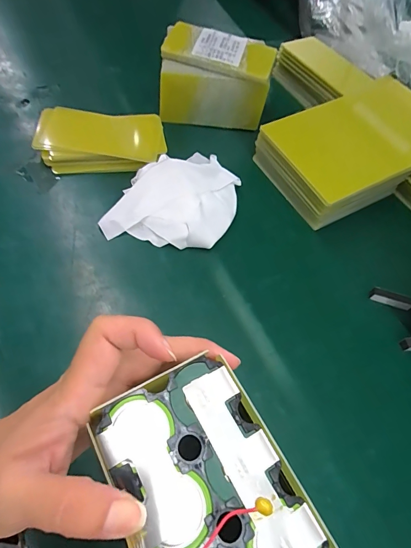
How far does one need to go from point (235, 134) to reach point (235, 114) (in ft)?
0.087

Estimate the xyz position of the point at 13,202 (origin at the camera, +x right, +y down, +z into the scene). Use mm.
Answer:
(-213, -79, 382)

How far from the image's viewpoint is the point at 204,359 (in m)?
0.181

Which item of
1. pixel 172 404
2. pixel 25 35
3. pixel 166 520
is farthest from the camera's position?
pixel 25 35

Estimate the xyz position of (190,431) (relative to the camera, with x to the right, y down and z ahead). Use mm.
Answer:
(-7, 74, 162)

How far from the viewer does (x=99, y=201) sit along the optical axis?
39.4 cm

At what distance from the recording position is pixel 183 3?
618mm

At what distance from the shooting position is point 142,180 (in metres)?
0.396

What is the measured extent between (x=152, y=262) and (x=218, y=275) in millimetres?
72

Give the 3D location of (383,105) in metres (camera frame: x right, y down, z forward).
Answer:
(0.230, -0.218, 0.459)

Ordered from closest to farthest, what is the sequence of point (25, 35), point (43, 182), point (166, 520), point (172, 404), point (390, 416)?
point (166, 520) < point (172, 404) < point (390, 416) < point (43, 182) < point (25, 35)

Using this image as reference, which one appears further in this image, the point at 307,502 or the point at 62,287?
the point at 62,287

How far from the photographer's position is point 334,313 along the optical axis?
0.371 meters

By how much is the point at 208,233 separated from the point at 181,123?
194 millimetres

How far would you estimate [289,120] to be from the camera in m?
0.433

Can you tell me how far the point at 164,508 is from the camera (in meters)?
0.145

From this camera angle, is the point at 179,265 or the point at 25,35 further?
the point at 25,35

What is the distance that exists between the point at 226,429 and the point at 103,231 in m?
0.269

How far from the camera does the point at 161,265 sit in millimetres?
368

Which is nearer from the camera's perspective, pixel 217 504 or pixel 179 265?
pixel 217 504

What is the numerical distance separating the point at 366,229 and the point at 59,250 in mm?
363

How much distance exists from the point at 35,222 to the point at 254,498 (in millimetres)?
336

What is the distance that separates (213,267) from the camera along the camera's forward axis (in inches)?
14.62
